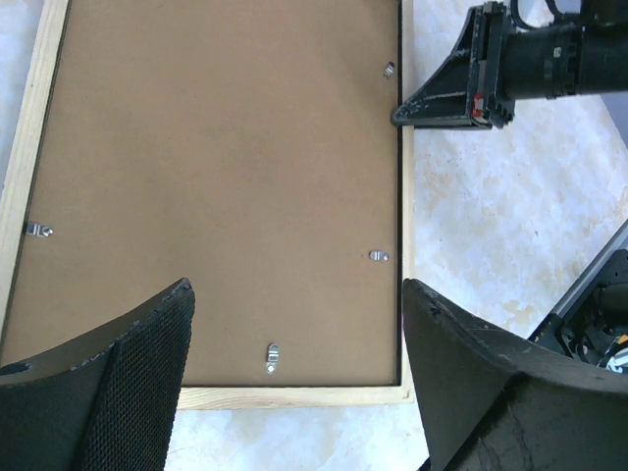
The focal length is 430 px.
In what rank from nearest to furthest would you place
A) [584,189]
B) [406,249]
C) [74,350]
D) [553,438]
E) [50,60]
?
1. [553,438]
2. [74,350]
3. [50,60]
4. [406,249]
5. [584,189]

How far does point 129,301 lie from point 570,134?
61.1 cm

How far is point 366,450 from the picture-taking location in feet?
1.222

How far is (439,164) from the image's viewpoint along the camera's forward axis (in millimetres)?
476

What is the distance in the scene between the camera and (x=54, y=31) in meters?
0.309

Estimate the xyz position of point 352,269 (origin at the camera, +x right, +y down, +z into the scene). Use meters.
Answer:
(0.035, 0.031, 0.392)

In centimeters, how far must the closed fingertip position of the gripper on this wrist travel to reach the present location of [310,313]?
22.3

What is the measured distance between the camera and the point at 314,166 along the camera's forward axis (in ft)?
1.293

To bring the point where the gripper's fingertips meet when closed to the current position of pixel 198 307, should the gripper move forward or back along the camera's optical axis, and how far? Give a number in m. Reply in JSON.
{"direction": "forward", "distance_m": 0.177}

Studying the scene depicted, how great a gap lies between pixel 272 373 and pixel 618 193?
592mm

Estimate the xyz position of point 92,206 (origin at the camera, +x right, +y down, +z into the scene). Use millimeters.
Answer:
(-163, -21, 304)

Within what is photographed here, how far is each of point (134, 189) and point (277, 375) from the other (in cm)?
18.5

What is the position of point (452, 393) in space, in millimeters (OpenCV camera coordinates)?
(33, 38, 101)

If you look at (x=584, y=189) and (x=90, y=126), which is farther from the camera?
(x=584, y=189)

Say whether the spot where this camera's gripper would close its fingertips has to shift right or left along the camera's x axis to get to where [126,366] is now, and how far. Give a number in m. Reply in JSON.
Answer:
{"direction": "left", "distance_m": 0.034}

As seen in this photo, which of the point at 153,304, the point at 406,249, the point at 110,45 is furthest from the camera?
the point at 406,249

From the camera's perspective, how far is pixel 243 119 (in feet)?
1.219

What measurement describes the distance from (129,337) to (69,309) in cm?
23.5

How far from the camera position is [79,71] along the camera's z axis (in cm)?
31.5

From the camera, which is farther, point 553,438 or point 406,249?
point 406,249

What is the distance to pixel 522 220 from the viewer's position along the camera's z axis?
524mm

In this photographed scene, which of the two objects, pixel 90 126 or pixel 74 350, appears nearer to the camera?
pixel 74 350

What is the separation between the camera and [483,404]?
85mm

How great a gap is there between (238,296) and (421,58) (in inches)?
13.74

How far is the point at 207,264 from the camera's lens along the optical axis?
13.21 inches

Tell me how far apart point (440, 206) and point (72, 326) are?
365 mm

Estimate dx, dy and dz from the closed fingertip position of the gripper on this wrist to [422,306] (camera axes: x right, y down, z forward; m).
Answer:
(0.037, 0.001, -0.025)
